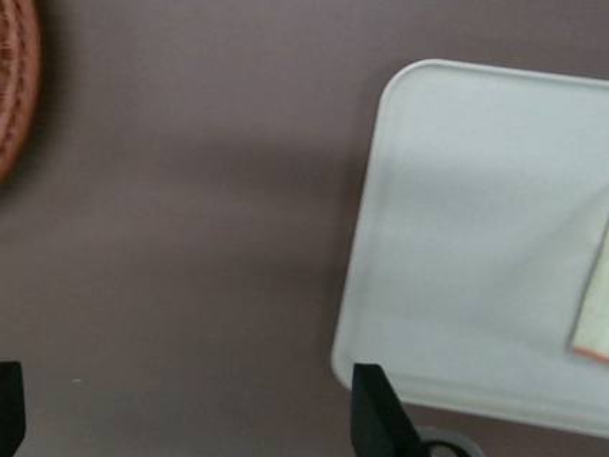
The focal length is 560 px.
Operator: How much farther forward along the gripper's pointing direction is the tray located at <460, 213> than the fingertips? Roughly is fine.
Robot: about 10 inches
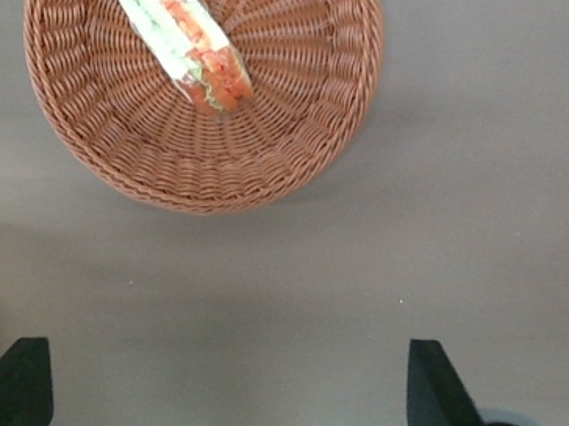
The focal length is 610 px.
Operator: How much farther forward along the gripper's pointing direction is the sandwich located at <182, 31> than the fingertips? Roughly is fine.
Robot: about 12 inches
